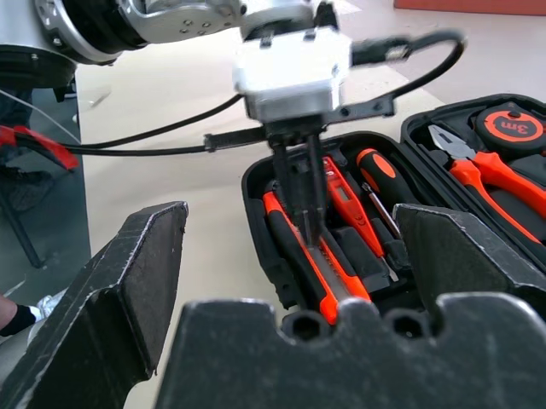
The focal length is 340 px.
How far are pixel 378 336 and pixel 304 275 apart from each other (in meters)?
0.169

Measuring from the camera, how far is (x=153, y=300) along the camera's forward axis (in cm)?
7.2

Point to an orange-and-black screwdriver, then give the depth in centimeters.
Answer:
[376,165], 27.7 centimeters

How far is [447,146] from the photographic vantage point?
0.286m

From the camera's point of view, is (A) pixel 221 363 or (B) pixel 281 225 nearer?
(A) pixel 221 363

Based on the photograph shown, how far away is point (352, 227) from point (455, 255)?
176 mm

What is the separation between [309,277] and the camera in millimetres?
214

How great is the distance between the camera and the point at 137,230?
0.236 ft

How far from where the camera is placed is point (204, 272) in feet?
0.833

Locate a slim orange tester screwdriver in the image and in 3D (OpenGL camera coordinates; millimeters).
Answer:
[345,214], at (55, -8, -253)

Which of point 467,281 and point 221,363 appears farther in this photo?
point 467,281

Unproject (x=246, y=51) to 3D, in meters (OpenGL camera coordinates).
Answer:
(-0.011, 0.072, -0.159)

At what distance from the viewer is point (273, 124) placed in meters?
0.174

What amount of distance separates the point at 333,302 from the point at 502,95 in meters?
0.274

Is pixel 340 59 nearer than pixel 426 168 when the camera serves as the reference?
Yes

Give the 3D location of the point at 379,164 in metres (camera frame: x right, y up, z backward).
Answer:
(0.089, 0.032, -0.277)

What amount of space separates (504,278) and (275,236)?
0.607 feet

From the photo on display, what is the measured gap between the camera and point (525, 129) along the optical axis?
0.289 meters

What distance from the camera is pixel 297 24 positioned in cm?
19.2
